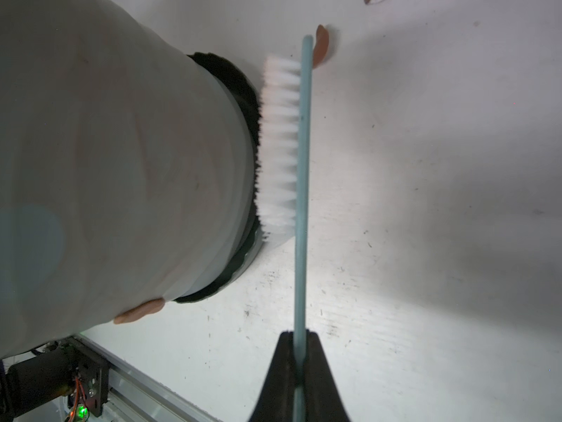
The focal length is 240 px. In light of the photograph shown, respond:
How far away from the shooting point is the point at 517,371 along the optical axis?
12.3 cm

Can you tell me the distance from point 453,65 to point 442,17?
0.103ft

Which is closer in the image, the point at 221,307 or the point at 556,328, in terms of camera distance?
the point at 556,328

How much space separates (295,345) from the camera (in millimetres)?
79

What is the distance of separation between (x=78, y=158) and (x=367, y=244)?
16.1 centimetres

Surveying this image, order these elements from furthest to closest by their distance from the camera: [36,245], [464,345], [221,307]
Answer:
[221,307]
[464,345]
[36,245]

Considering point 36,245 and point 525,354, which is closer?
point 36,245

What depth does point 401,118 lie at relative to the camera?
0.155 m

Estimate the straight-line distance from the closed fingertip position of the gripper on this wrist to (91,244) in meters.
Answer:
0.092

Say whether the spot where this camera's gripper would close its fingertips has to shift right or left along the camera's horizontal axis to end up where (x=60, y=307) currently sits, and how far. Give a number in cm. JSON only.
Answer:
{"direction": "left", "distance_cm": 9.6}

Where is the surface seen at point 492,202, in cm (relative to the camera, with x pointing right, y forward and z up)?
(12.2, 13.0, 0.5)

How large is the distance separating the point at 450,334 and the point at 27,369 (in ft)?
1.646

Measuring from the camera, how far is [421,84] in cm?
15.0

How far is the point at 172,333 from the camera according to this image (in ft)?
0.888

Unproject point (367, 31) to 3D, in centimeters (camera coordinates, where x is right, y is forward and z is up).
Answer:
(6.3, 16.8, 12.1)

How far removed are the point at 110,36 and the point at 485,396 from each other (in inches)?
10.07

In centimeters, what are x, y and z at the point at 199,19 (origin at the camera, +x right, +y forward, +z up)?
(-8.7, 25.7, 19.1)

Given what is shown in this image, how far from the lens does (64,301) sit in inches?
3.98

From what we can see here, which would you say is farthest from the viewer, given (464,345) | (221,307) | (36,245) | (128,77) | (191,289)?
(221,307)

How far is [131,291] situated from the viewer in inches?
5.06

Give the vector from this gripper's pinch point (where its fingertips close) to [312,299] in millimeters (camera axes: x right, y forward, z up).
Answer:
(20, 90, -15)

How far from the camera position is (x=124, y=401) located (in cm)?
31.7

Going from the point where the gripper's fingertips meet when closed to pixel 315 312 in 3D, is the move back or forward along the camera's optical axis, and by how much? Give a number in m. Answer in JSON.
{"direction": "forward", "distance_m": 0.089}

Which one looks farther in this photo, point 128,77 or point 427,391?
point 427,391

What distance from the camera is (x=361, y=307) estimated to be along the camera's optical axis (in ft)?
0.545

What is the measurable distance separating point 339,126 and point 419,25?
0.076 metres

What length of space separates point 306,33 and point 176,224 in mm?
174
